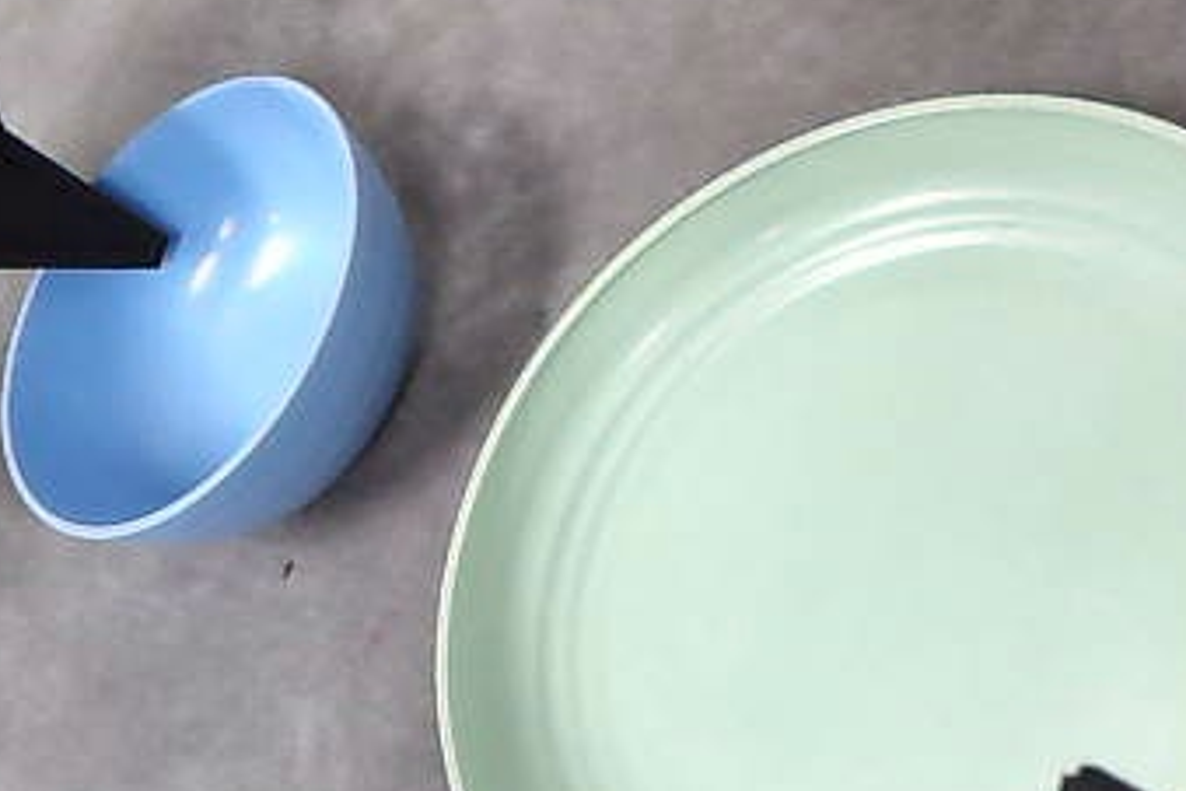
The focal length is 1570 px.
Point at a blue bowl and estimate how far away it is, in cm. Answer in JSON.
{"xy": [187, 397], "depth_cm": 47.8}
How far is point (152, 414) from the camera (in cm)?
47.5
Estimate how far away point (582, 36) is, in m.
0.44
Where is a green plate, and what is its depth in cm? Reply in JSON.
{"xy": [988, 449], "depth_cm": 31.7}
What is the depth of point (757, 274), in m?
0.36
